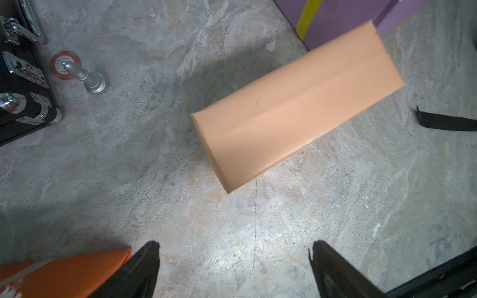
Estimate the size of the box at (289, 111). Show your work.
True size ~ 16.4 cm
Edge pixels: (207, 155), (390, 58)
Size in pixels = sqrt((390 - 207)**2 + (155 - 58)**2) = 207 px
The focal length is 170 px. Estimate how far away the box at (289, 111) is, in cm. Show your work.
Distance from the camera = focal length * true size / size in pixels = 170 * 16.4 / 207 = 13.5 cm
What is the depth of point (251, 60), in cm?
26.2
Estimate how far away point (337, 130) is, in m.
0.264
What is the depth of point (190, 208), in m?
0.237
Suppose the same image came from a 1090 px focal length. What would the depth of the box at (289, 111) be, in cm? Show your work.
Distance from the camera = focal length * true size / size in pixels = 1090 * 16.4 / 207 = 86.4 cm
